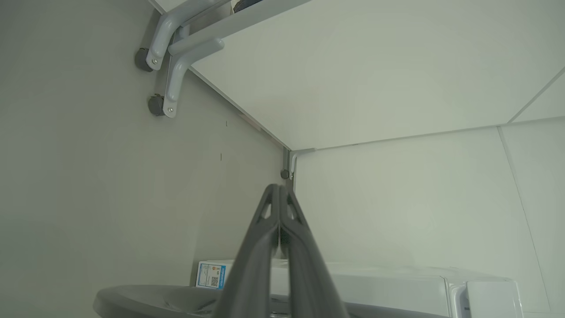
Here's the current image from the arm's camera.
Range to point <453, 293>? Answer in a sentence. Point <453, 293> is at a depth of 39.2cm.
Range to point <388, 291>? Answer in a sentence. Point <388, 291> is at a depth of 43.8cm.
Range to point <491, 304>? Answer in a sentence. Point <491, 304> is at a depth of 36.4cm.
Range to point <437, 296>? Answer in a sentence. Point <437, 296> is at a depth of 40.2cm.
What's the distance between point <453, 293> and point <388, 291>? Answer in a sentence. The 3D distance between point <453, 293> and point <388, 291> comes to 11.5cm.
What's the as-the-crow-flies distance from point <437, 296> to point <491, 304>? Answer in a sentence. The Euclidean distance from point <437, 296> to point <491, 304> measures 8.6cm.
